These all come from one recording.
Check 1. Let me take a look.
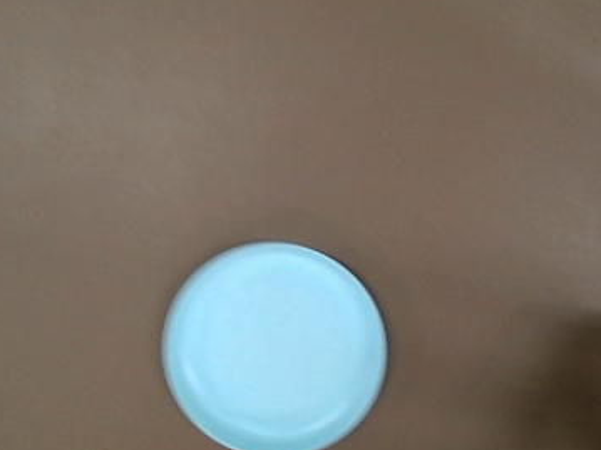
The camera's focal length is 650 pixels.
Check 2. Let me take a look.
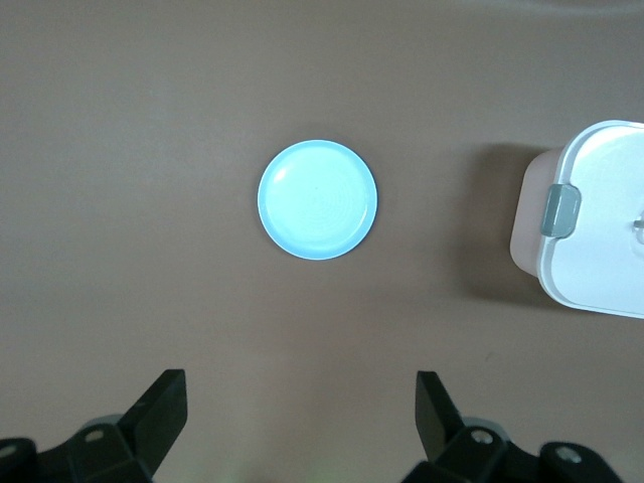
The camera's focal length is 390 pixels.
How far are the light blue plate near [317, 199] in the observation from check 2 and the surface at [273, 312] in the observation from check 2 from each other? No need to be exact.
Estimated: 20 cm.
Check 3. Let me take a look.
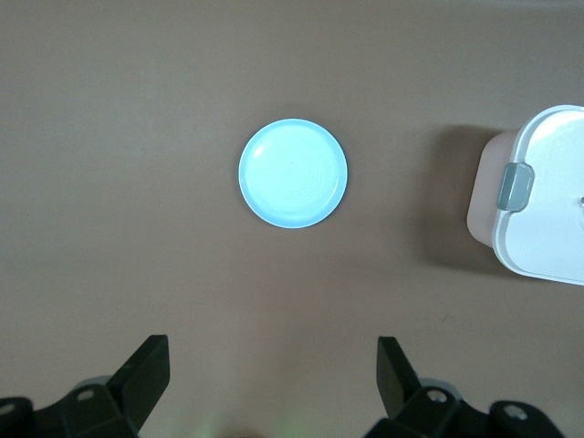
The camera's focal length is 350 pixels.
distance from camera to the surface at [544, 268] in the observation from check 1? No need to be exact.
55 cm.
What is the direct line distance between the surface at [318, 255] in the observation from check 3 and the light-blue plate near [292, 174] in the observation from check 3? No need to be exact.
That's roughly 15 cm.
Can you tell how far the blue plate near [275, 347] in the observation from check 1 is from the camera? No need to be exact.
Depth: 56 cm.
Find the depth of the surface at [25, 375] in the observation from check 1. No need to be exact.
57 cm from the camera.
